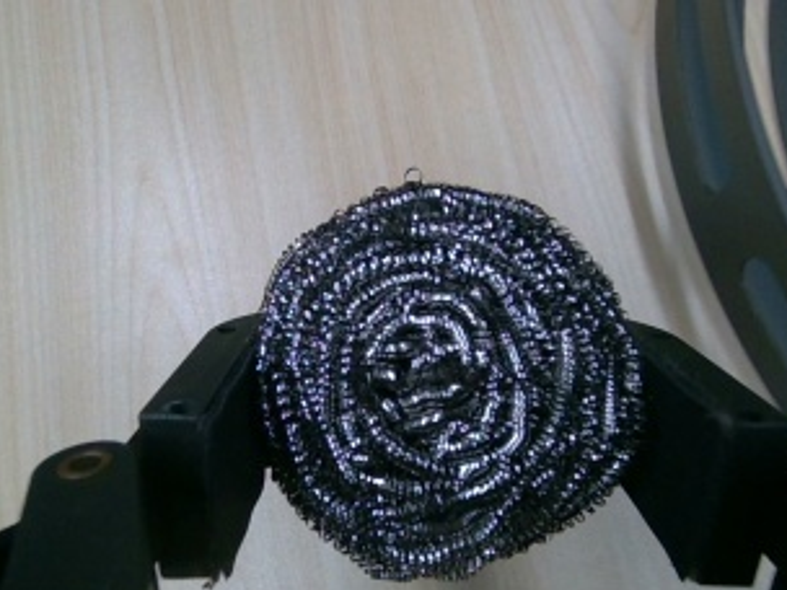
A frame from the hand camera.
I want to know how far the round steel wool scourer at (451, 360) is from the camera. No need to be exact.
It's roughly 6 cm from the lens.
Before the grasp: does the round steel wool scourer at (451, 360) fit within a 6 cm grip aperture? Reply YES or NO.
YES
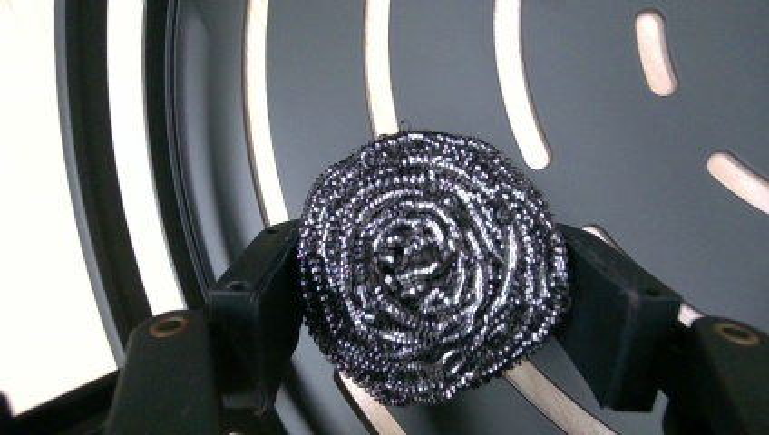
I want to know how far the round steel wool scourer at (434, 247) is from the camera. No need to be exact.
It's roughly 6 cm from the lens.
